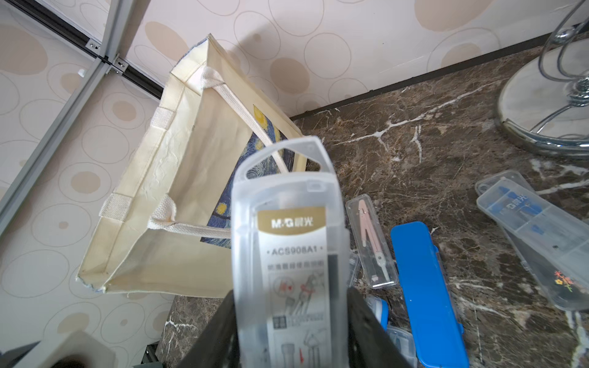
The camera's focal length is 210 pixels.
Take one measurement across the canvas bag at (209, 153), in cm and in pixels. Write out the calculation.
Physical size ≈ 31.5 cm
Endpoints: (147, 291), (245, 76)
Size in pixels = √((245 − 147)² + (291 − 76)²) = 236 px
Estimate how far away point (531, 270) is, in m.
0.217
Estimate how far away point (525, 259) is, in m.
0.219
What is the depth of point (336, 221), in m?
0.072
